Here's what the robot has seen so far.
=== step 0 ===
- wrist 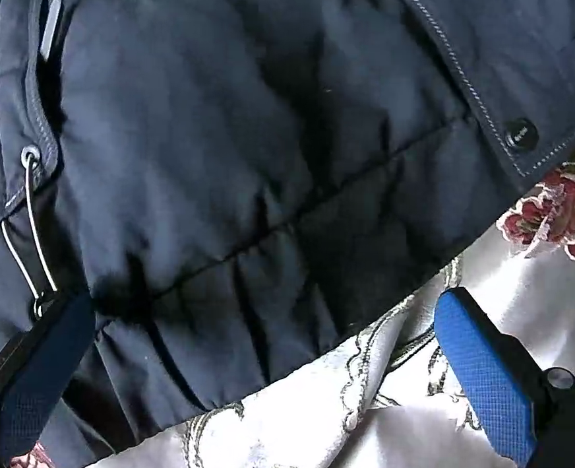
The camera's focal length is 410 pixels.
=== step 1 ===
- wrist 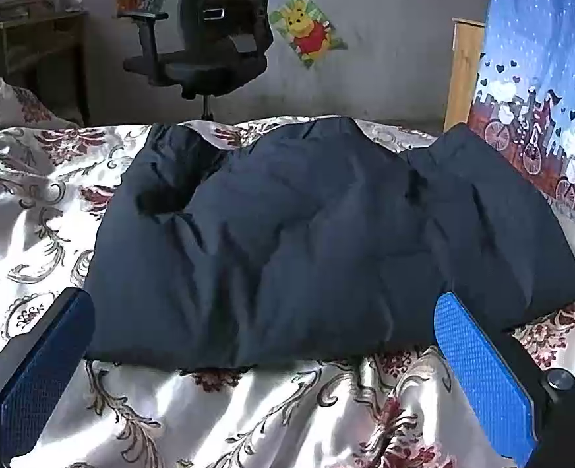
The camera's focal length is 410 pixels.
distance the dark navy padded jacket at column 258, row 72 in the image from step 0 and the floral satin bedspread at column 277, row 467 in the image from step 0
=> 13.1 cm
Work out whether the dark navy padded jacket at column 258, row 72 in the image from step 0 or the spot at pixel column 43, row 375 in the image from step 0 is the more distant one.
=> the dark navy padded jacket at column 258, row 72 in the image from step 0
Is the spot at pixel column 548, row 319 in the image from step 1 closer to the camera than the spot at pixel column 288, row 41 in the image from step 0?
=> no
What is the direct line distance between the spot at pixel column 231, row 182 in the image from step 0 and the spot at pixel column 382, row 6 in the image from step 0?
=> 8.3 cm
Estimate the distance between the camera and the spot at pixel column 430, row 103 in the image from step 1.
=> 240.5 cm
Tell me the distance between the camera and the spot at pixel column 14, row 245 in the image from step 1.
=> 40.3 cm
